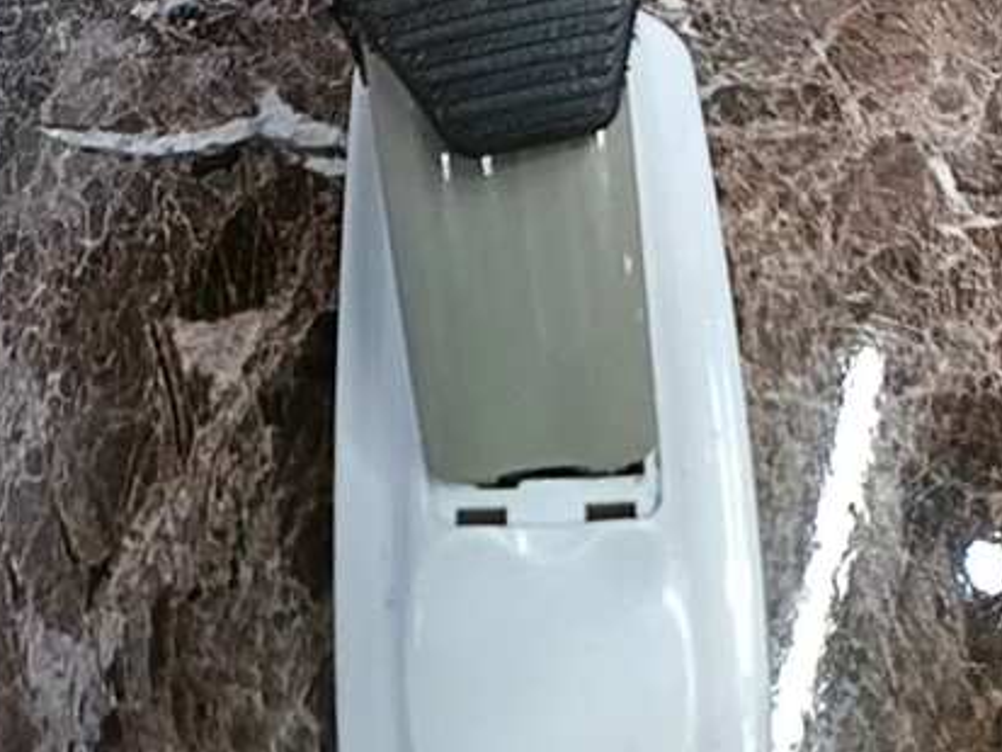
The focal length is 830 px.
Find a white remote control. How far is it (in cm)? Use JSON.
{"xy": [561, 726], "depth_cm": 8.0}
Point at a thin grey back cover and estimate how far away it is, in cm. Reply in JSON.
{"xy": [510, 314], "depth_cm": 7.5}
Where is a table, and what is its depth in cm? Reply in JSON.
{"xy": [935, 435], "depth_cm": 10.9}
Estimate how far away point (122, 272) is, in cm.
11.7
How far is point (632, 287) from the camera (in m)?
0.074
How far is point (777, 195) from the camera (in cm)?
11.8
